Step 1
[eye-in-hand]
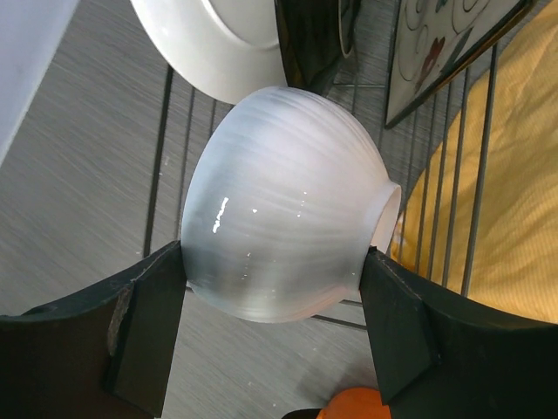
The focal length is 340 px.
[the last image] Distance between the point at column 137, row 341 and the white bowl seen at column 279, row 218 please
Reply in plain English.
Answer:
distance from the point at column 137, row 341 to the white bowl seen at column 279, row 218 is roughly 2.3 inches
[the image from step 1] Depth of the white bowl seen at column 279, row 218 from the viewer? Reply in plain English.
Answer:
The z-distance from the camera to the white bowl seen at column 279, row 218 is 4.7 inches.
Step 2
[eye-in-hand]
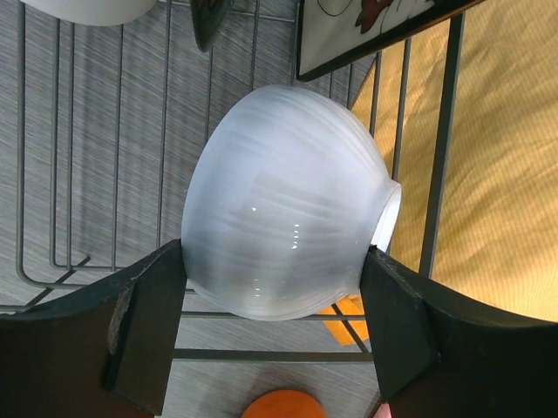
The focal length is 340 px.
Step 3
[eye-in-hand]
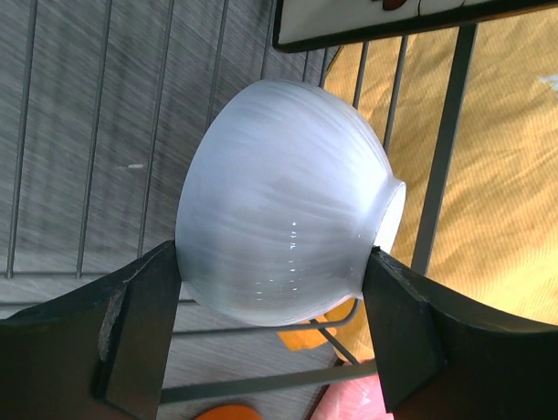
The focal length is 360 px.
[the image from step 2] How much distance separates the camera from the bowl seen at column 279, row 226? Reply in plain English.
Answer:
Looking through the camera, the bowl seen at column 279, row 226 is about 4.7 inches away.
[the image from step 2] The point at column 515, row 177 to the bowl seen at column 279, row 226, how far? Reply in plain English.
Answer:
The distance from the point at column 515, row 177 to the bowl seen at column 279, row 226 is 6.3 inches.
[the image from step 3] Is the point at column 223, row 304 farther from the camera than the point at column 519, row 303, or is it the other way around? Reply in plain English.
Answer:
When the point at column 223, row 304 and the point at column 519, row 303 are compared by camera distance, the farther is the point at column 519, row 303.
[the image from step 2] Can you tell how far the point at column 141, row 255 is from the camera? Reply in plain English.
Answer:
From the lens, the point at column 141, row 255 is about 10.6 inches away.
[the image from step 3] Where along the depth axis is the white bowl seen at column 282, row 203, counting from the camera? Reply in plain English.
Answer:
The white bowl seen at column 282, row 203 appears at a camera distance of 4.7 inches.
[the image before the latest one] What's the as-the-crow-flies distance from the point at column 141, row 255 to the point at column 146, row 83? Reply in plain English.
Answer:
As the crow flies, the point at column 141, row 255 to the point at column 146, row 83 is 5.2 inches.
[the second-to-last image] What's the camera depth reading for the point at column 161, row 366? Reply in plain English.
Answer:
Along the camera's viewing axis, the point at column 161, row 366 is 4.4 inches out.
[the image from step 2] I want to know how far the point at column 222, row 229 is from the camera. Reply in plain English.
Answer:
The z-distance from the camera to the point at column 222, row 229 is 4.8 inches.
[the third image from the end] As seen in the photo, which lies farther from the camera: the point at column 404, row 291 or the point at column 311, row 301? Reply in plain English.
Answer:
For the point at column 404, row 291 versus the point at column 311, row 301, the deeper object is the point at column 311, row 301.
